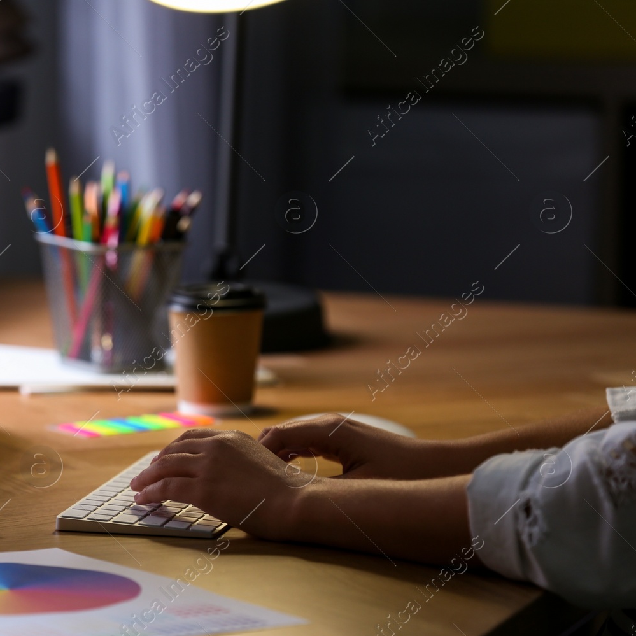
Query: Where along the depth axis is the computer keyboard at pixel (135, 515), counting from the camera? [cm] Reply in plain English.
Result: The range from the camera to the computer keyboard at pixel (135, 515) is 104 cm.
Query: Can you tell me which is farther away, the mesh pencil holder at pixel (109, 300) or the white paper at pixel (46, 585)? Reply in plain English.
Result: For the mesh pencil holder at pixel (109, 300) versus the white paper at pixel (46, 585), the deeper object is the mesh pencil holder.
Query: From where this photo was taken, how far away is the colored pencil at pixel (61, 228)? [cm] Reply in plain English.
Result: By my estimate, the colored pencil at pixel (61, 228) is 144 cm from the camera.
